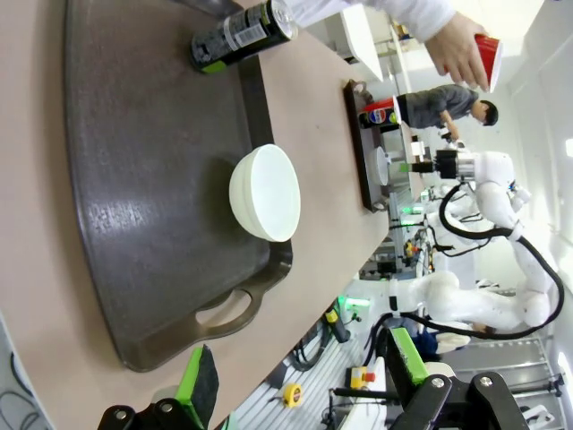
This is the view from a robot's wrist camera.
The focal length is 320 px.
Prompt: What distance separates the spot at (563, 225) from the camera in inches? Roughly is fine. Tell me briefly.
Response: Depth: 118 inches.

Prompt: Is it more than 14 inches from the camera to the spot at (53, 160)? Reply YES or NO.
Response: NO.

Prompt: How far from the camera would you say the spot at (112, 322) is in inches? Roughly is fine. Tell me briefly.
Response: Estimated at 9 inches.

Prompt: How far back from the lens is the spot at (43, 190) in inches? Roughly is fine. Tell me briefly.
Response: Depth: 7 inches.

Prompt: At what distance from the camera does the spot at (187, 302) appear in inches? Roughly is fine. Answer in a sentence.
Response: The depth is 12 inches.

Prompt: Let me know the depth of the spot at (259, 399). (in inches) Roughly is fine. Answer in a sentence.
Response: It's about 24 inches away.

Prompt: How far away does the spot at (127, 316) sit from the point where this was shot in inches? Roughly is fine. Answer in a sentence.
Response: Its depth is about 9 inches.

